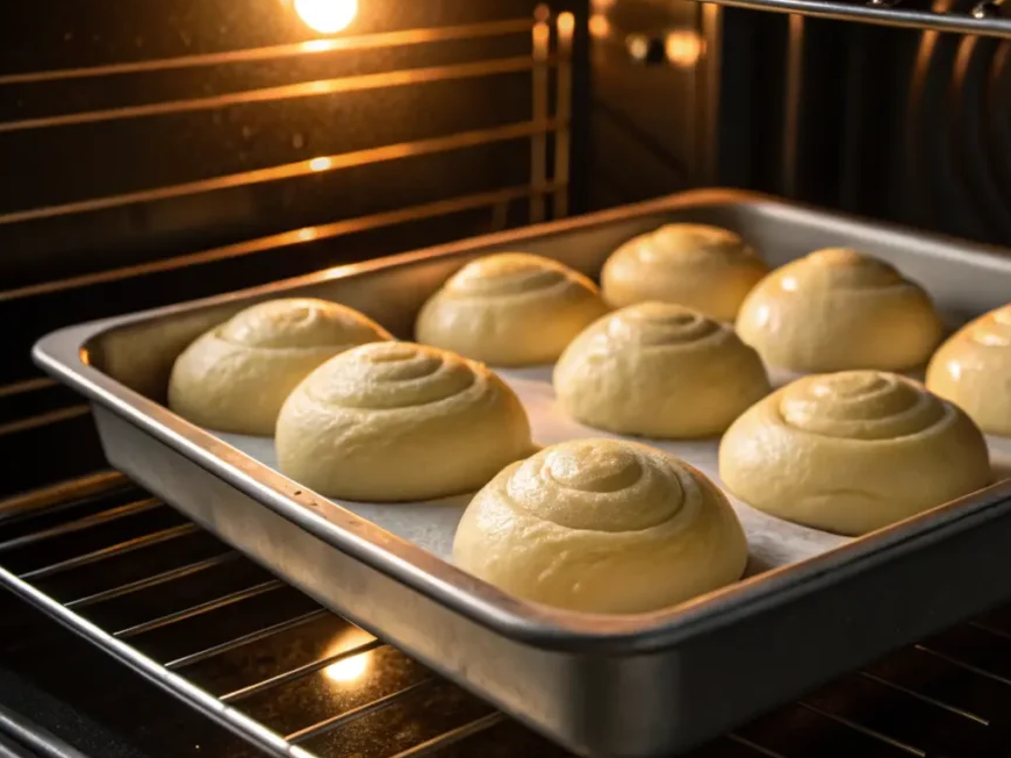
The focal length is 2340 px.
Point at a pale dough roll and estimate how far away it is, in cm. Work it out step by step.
Location: (601, 529)
Endpoints: (458, 524), (741, 534)
Size in the image = sqrt((741 - 458)^2 + (534 - 524)^2) = 283 px
True size ≈ 8.9 cm
Distance = focal length * true size / size in the image = 2340 * 8.9 / 283 = 73.6 cm
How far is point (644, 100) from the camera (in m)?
1.079
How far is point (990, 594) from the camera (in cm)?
74.1
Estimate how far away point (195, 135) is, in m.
0.955
